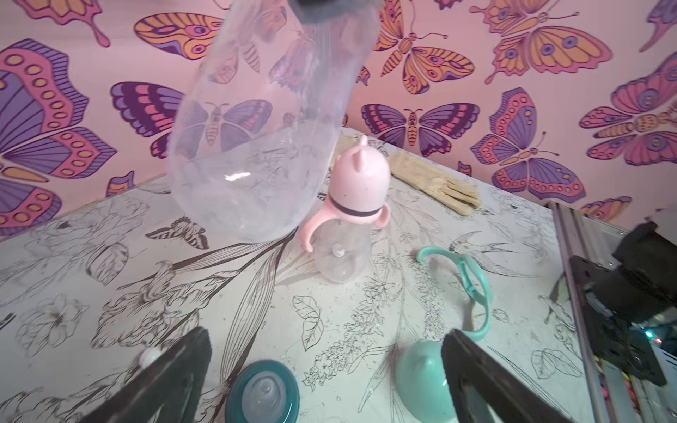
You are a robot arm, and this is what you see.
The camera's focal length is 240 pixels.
Pointing the TCP at the teal dome cap at (418, 380) means moving it in the image down.
The end effector points straight at the dark teal nipple collar at (262, 393) after shifting 59 millimetres to the left and 150 millimetres down.
Measured left/right from the fingertips, the teal dome cap at (418, 380) sits 89 millimetres to the right.
In camera coordinates, the dark teal nipple collar at (262, 393) has a depth of 215 millimetres.
The pink bottle at (352, 205) sits 171 millimetres from the gripper's fingertips.
Moving straight along its axis, the tool tip reaches the level of the teal dome cap at (418, 380) after 73 millimetres.
